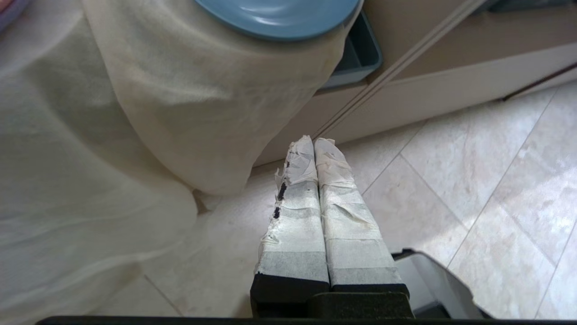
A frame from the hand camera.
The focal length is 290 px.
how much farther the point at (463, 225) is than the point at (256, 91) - 61.3 cm
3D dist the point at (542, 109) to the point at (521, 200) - 42.8 cm
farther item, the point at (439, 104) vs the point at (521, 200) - The point at (521, 200)
